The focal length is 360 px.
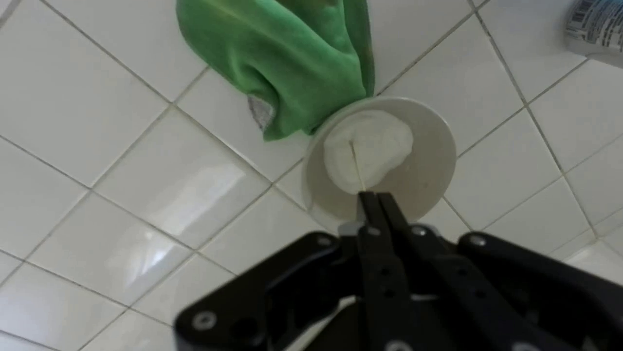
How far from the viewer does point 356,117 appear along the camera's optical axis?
298mm

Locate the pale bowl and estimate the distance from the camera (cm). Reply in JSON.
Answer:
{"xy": [432, 160], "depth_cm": 29.9}

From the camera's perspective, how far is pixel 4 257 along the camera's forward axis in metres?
0.339

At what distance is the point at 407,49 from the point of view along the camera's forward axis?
290 millimetres

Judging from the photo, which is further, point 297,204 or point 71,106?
point 297,204

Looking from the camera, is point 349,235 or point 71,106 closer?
point 349,235

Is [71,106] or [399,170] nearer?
[71,106]

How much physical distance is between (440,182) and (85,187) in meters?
0.305

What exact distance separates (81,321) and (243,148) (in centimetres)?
28.4

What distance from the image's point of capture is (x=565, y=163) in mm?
379

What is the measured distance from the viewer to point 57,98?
27.0cm

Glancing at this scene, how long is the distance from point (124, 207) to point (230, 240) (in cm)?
10.4

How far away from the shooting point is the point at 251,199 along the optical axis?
13.63 inches

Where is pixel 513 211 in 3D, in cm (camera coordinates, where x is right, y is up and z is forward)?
(22.9, -4.1, 40.6)

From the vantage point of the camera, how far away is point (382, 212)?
0.146 meters

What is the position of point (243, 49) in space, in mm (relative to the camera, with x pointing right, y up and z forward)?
(-50, 90, 254)

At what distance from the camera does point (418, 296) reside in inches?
3.95

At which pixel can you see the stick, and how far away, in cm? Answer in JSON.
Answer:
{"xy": [357, 165], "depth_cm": 32.6}

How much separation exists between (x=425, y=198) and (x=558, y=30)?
179mm
